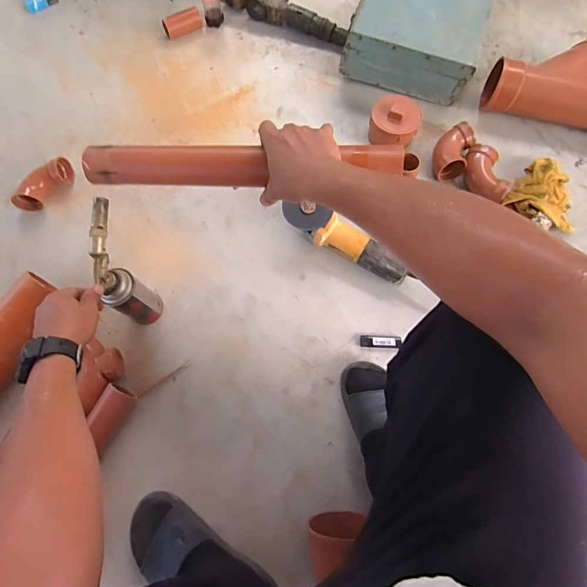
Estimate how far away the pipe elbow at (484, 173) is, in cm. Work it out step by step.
Edges: (487, 145), (487, 199)
True size ≈ 11.9 cm
Size in pixels = 199 − 145 = 54 px
Focal length ≈ 370 px
Distance from the camera = focal length × true size / size in pixels = 370 × 11.9 / 54 = 81.5 cm
